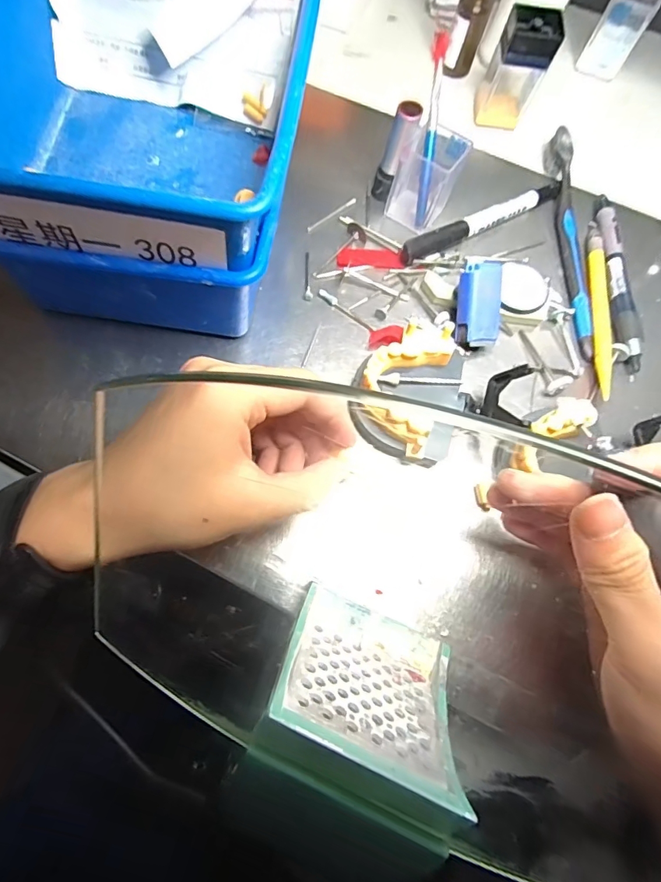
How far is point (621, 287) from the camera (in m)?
0.305
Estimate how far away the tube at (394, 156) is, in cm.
30.8
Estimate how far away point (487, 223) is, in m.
0.318
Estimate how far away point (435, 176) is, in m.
0.291
